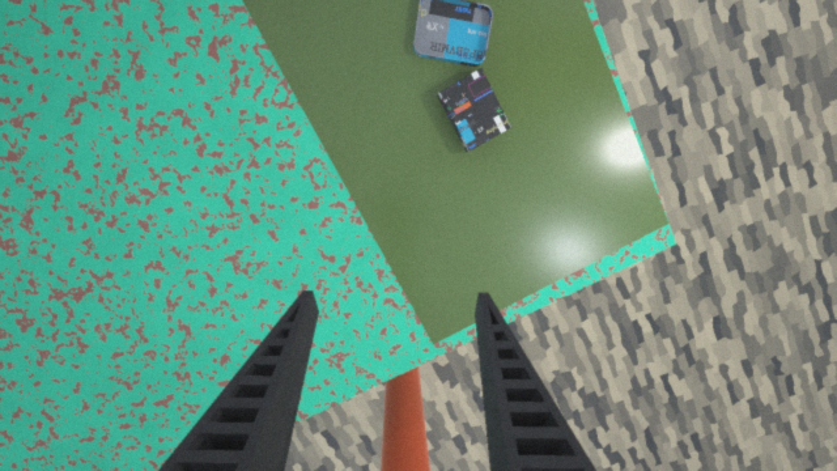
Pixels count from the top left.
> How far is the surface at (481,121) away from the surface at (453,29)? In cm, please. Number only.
11.5
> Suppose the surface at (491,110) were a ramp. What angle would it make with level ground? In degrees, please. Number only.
0
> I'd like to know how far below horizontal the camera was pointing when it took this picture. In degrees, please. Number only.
80
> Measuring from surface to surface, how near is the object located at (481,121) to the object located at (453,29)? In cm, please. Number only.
0.7
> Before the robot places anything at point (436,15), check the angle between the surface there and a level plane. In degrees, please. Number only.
0
